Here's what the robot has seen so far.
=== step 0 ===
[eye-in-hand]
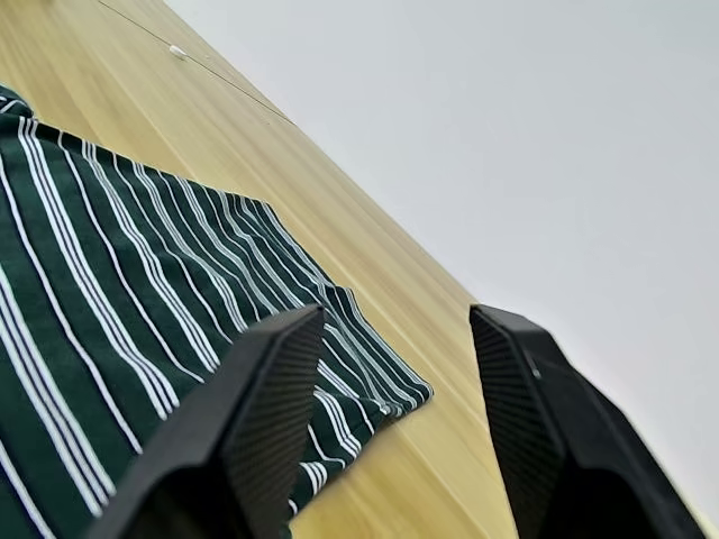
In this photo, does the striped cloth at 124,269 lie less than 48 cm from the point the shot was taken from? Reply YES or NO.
YES.
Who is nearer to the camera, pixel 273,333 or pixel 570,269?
Pixel 273,333.
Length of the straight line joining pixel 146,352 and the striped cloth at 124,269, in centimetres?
5.7 cm.
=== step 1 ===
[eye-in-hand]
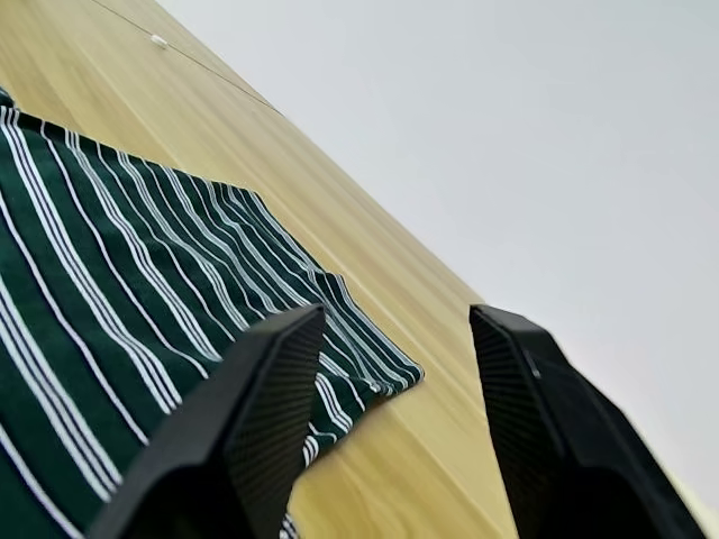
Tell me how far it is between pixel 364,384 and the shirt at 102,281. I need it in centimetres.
17.2 cm.
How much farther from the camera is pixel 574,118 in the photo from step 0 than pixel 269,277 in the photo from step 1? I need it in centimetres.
25.2 cm.
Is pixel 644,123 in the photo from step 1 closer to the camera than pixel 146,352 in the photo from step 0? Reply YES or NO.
NO.
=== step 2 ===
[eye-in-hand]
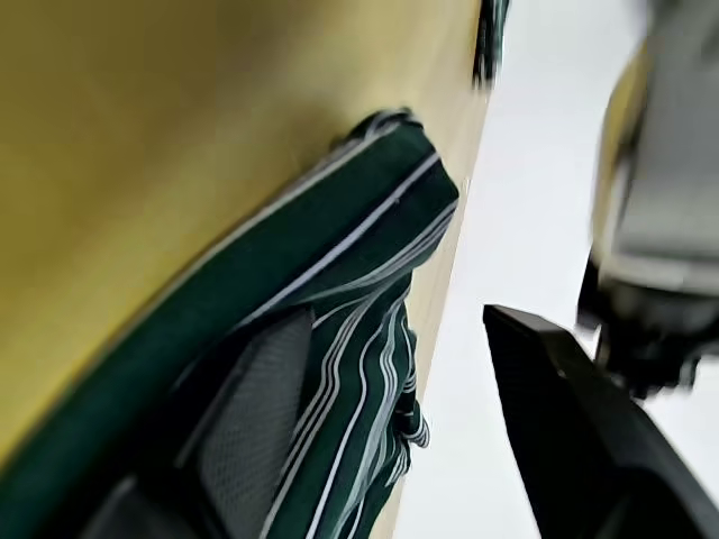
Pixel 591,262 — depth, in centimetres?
18.0 cm.
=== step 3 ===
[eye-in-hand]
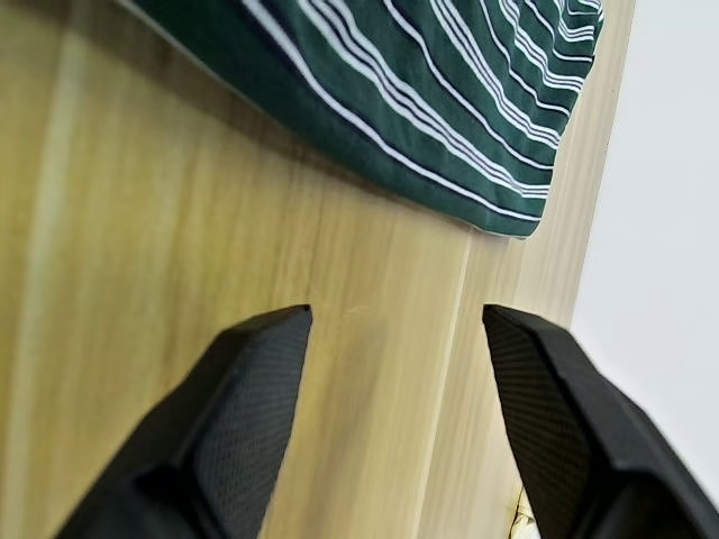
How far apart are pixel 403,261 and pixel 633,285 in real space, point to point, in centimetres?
58.6 cm.
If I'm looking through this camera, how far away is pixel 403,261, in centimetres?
16.5 cm.
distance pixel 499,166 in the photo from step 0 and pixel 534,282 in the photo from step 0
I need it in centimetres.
20.9 cm.
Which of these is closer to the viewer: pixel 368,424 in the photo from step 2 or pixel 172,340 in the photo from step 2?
Pixel 172,340 in the photo from step 2.
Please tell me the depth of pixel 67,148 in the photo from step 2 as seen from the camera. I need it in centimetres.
4.9 cm.
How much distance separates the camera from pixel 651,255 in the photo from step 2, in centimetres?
11.2 cm.
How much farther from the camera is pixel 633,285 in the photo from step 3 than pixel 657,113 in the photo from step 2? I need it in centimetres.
47.8 cm.
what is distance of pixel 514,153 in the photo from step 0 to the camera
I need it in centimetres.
57.7 cm.
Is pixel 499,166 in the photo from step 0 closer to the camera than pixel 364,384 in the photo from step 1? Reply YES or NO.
NO.
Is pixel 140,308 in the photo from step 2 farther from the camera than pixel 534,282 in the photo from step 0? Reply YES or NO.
NO.
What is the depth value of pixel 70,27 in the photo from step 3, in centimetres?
7.0 cm.
